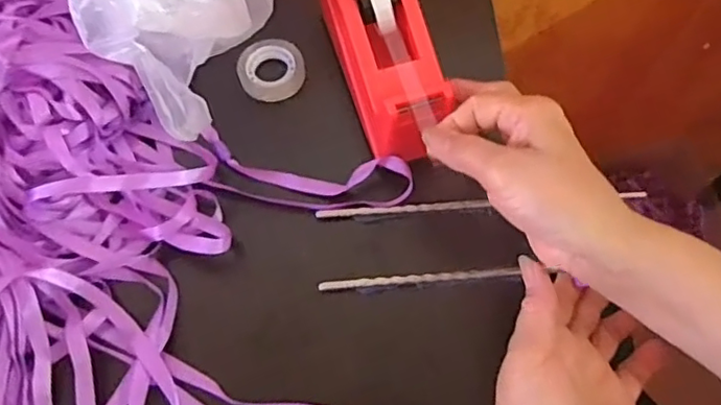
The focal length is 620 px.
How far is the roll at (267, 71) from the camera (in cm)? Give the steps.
Edges: (236, 71), (306, 71)
Real size ≈ 5.1 cm
Size in pixels = 306 − 236 = 70 px
Depth = focal length × real size ÷ size in pixels = 620 × 5.1 ÷ 70 = 45.2 cm
